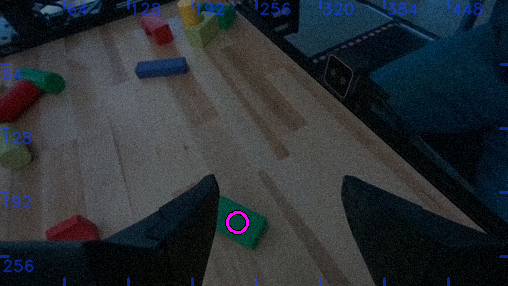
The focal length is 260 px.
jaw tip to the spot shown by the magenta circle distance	14 cm
